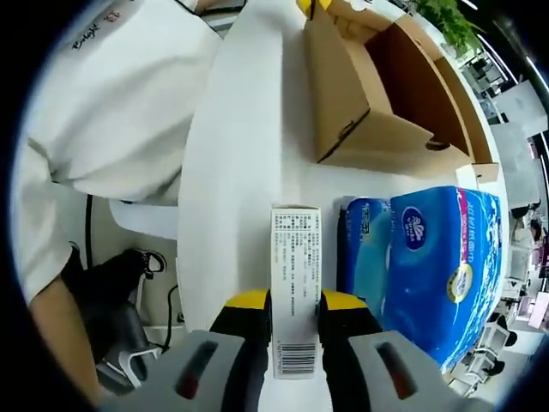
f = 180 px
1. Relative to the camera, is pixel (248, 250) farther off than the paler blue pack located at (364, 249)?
yes
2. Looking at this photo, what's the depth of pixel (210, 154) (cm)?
15.5 centimetres
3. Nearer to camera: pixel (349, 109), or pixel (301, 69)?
pixel (349, 109)
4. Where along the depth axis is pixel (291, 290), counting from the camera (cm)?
8.8 centimetres
